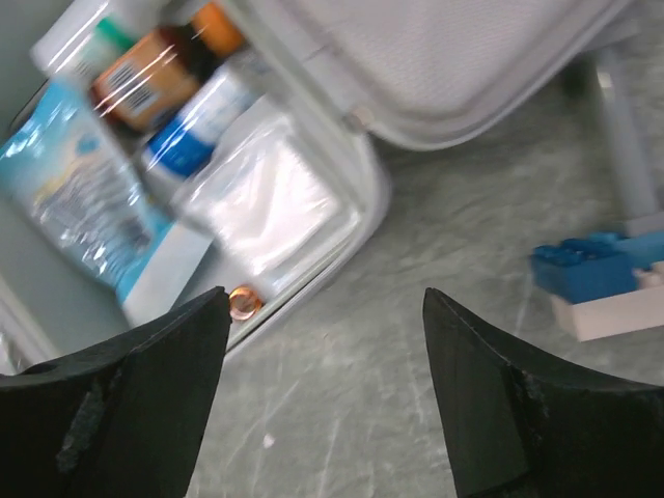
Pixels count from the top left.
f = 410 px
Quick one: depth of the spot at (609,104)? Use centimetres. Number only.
24.5
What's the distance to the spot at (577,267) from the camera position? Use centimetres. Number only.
19.9
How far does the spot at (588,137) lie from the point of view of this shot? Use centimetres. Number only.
25.0
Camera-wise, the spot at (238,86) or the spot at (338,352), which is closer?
spot at (238,86)
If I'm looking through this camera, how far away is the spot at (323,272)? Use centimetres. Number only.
20.2
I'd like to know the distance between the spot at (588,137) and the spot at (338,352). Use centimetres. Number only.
21.5
